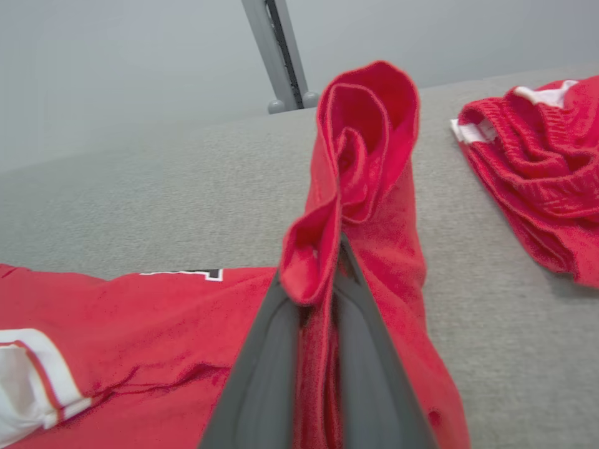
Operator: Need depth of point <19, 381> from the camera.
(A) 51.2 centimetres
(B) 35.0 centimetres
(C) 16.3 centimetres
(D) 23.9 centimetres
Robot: (C) 16.3 centimetres
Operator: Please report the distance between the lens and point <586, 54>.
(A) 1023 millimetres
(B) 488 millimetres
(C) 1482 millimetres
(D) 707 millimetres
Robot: (B) 488 millimetres
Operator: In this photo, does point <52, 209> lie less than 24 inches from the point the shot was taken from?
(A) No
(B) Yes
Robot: (B) Yes
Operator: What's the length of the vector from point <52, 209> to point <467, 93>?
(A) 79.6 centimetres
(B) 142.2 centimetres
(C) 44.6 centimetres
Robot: (C) 44.6 centimetres
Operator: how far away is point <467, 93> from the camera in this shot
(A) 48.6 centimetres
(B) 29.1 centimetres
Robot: (B) 29.1 centimetres
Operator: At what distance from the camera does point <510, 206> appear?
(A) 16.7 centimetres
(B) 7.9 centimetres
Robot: (A) 16.7 centimetres
